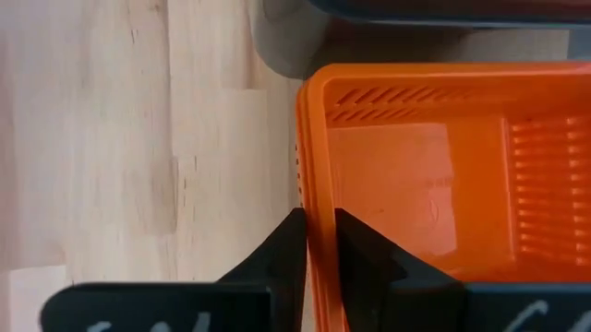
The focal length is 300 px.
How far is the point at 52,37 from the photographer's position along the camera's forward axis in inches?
10.21

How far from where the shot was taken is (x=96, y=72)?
268 mm

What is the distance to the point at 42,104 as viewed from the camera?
0.843ft

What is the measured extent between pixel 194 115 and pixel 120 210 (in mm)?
110

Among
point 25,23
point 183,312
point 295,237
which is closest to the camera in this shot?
point 183,312

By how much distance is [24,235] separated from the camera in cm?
25.3

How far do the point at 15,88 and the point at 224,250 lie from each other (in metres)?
0.229

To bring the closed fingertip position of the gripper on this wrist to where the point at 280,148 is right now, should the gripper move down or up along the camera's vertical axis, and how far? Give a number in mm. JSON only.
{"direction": "up", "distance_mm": 39}

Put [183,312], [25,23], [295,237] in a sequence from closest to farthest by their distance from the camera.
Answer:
[183,312] → [295,237] → [25,23]

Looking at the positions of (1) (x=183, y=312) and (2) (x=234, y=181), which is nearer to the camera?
(1) (x=183, y=312)

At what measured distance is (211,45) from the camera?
0.294 m

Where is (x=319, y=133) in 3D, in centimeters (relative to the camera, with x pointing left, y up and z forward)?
(-0.8, 1.1, 9.4)

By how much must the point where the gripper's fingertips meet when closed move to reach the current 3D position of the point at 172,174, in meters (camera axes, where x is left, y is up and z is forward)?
(0.125, 0.012, 0.175)

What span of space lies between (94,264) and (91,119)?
13.0cm

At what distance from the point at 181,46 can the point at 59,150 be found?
14.3 centimetres

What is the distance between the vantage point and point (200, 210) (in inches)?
11.47

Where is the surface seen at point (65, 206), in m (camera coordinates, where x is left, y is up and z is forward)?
(0.200, -0.034, 0.261)

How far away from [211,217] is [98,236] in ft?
0.326

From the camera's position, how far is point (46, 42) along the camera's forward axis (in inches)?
10.16

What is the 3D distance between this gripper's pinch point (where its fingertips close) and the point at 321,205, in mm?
19

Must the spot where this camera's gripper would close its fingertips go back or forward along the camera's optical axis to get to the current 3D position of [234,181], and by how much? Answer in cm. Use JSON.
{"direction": "forward", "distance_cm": 19.0}

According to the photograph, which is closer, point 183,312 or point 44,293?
point 183,312

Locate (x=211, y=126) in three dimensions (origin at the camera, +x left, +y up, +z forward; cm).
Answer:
(7.9, 4.0, 29.4)

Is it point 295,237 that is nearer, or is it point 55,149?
point 295,237

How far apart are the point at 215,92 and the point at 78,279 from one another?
21.0cm

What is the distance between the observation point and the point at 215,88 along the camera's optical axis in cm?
29.5

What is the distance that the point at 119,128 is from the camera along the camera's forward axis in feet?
0.893
